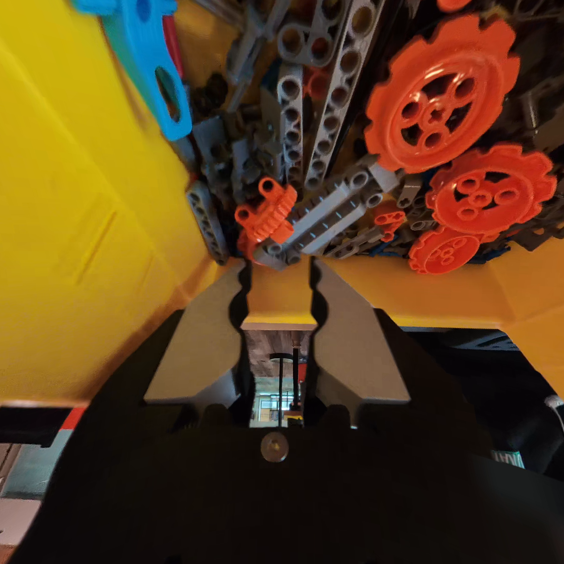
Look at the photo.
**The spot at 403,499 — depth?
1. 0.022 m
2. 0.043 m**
2

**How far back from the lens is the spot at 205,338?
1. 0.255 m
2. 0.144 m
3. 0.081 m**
3

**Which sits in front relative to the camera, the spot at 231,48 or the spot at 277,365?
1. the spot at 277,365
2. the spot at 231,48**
2

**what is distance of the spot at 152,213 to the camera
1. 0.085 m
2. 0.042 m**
1

